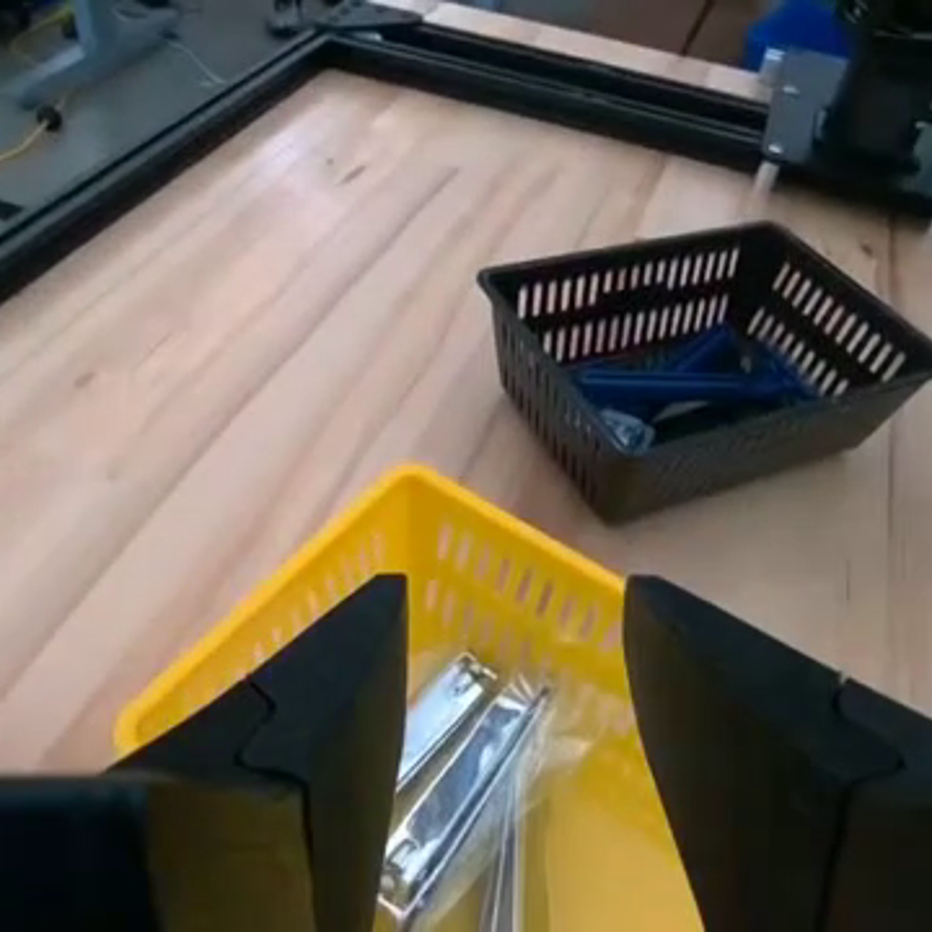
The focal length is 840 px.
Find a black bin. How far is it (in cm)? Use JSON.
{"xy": [620, 301], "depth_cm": 36.4}
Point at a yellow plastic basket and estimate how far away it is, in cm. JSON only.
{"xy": [516, 599], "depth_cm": 24.3}
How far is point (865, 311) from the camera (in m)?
0.344
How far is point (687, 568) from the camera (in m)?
0.303
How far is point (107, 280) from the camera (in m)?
0.392
